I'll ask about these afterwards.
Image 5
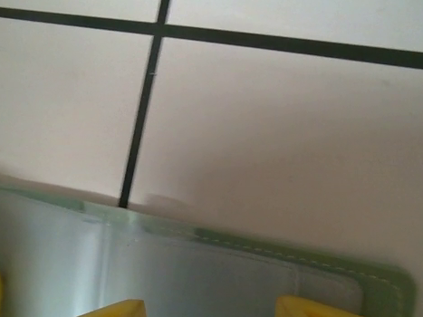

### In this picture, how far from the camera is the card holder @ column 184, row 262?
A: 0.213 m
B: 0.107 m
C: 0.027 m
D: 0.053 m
B

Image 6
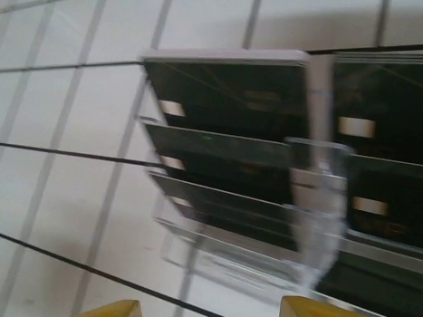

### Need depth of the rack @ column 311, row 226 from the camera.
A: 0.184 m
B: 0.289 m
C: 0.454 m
A

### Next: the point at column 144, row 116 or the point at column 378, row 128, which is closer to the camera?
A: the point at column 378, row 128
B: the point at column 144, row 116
A

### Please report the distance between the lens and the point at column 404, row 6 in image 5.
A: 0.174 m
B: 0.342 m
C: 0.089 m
C

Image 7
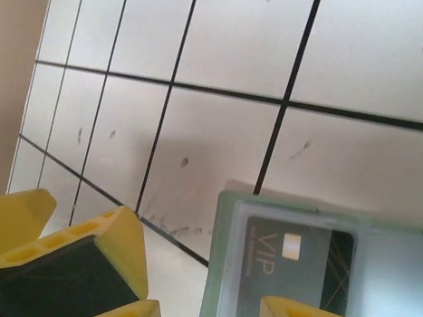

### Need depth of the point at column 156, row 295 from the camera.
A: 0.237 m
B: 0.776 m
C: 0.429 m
A

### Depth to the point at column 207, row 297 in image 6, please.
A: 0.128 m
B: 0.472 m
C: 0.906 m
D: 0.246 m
D

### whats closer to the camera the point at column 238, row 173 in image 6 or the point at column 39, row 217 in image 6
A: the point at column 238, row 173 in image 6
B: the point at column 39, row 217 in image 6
A

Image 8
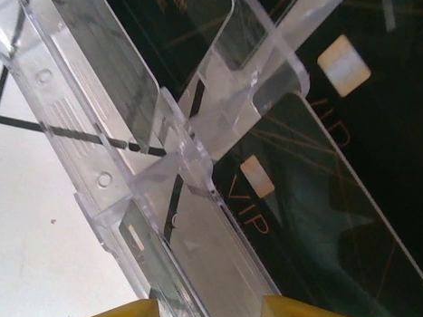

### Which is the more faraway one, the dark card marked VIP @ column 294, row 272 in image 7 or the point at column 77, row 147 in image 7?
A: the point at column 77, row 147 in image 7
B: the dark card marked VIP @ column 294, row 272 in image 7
A

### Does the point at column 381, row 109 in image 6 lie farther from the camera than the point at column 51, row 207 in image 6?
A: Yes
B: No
B

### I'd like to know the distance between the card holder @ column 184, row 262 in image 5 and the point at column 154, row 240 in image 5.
0.012 m

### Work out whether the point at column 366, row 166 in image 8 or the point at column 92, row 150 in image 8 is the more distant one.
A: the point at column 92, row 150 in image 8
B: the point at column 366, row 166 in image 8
A

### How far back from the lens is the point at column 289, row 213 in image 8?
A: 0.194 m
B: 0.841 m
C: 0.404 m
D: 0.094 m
D

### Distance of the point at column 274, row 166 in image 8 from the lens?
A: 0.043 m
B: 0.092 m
B

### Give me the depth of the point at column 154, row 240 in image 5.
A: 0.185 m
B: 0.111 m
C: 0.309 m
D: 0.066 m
B

